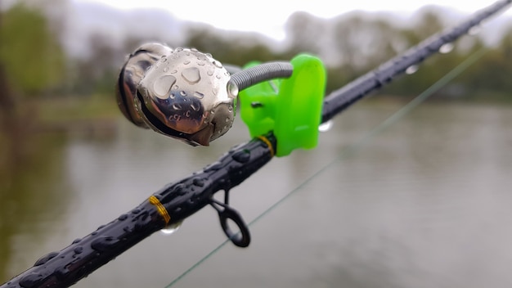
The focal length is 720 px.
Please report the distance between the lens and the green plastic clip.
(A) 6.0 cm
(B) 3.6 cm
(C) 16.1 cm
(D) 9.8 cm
C
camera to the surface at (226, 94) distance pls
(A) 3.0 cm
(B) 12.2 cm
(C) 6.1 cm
B
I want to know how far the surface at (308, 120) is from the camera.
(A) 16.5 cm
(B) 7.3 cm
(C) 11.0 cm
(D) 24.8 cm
A
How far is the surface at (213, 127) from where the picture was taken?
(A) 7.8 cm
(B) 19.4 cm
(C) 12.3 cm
C
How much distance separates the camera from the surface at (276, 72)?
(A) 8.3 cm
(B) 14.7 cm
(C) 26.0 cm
B
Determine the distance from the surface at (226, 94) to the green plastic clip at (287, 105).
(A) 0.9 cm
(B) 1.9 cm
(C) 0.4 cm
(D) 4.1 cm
D
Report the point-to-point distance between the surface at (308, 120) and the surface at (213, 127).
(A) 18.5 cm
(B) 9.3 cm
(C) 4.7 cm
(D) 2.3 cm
C
